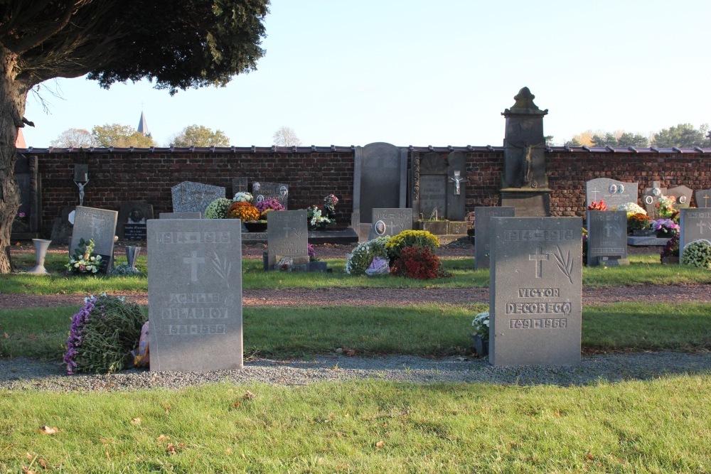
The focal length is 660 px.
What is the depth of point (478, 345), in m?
5.969
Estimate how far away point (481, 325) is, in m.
5.969
